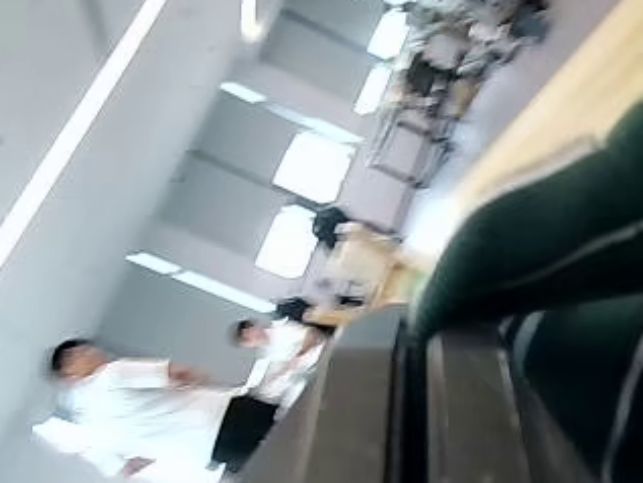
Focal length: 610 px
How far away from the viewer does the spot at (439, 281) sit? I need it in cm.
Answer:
8
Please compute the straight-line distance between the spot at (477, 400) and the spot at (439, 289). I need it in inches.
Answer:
1
